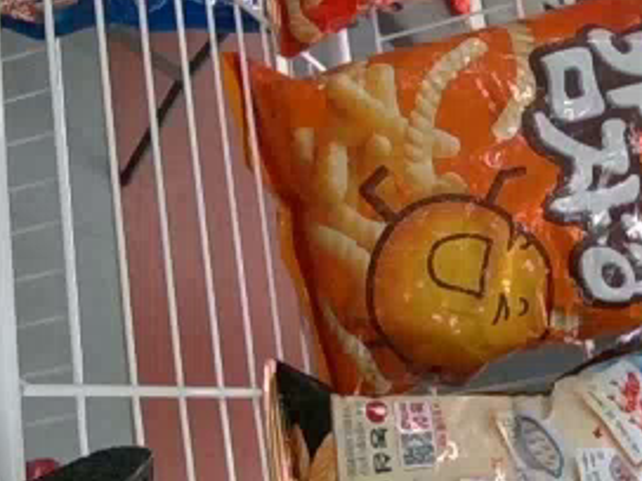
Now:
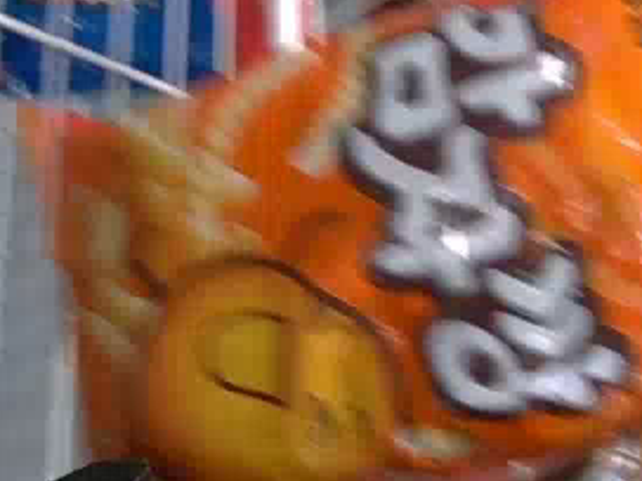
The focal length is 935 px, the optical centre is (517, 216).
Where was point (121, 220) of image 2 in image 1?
[347, 160]
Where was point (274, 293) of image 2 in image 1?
[482, 222]
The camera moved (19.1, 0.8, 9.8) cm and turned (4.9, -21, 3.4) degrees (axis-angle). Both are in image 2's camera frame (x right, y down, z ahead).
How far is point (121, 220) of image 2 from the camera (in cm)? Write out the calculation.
Match in image 1: (347, 160)
Lens distortion: small
Without the rotation = (347, 160) rotated by (-4.9, 21, -3.4) degrees = (693, 241)
Disparity in x = 693 - 121 = 572 px
Pixels from centre = 693 - 517 = 176 px
Depth = (focal length · move right - pixels from centre · move ahead) / disparity = (935 · 19.1 - 176 · 9.8) / 572 = (17858.5 - 1724.8) / 572 = 16133.7 / 572 = 28.2 cm
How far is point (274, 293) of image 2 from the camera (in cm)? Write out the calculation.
Match in image 1: (482, 222)
Lens distortion: small
Without the rotation = (482, 222) rotated by (-4.9, 21, -3.4) degrees = (840, 297)
Disparity in x = 840 - 274 = 566 px
Pixels from centre = 840 - 517 = 323 px
Depth = (focal length · move right - pixels from centre · move ahead) / disparity = (935 · 19.1 - 323 · 9.8) / 566 = (17858.5 - 3165.4) / 566 = 14693.1 / 566 = 26.0 cm
